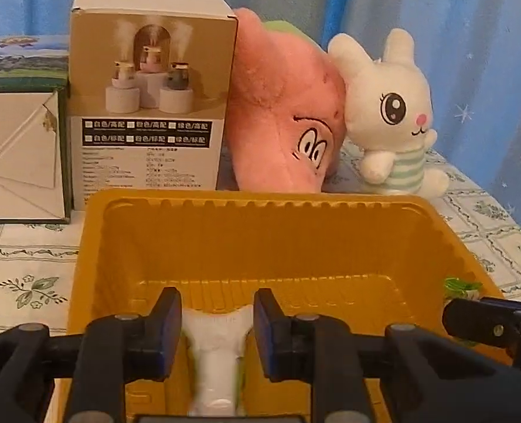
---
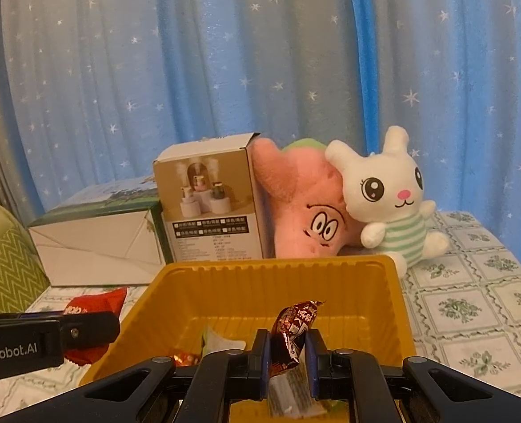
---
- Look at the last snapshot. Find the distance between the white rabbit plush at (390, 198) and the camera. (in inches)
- Around 15.1 inches.
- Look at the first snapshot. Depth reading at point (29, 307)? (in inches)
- About 10.7 inches.
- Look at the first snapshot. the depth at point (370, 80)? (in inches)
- I'd say 15.3 inches.
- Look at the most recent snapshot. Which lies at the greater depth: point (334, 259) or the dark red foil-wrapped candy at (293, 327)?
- point (334, 259)
